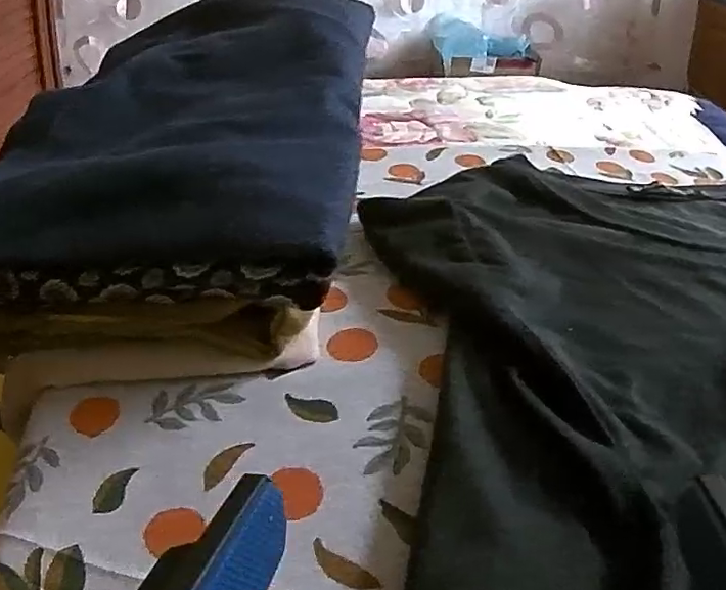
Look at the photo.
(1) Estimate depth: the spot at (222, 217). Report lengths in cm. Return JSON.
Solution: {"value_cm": 19.0}
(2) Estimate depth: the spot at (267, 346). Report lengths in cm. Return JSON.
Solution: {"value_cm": 22.0}
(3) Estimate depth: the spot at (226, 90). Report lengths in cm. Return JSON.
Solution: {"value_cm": 26.5}
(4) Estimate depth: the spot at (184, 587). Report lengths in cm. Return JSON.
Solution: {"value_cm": 8.2}
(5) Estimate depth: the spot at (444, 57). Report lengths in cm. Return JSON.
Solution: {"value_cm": 181.5}
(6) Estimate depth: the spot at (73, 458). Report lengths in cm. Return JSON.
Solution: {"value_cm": 19.1}
